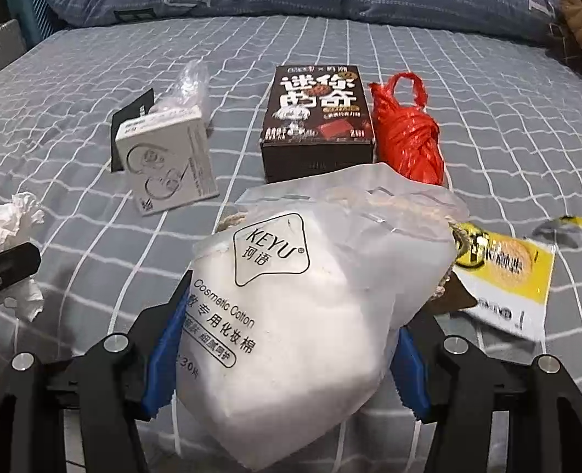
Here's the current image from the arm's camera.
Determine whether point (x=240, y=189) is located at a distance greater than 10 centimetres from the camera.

Yes

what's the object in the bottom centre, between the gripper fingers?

It's a pack of KEYU cosmetic cotton.

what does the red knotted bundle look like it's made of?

thin plastic

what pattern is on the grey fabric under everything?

white grid lines

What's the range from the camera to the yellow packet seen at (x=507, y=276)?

Roughly 20.7 centimetres

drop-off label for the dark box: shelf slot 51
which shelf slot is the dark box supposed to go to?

The dark box goes to shelf slot 51.

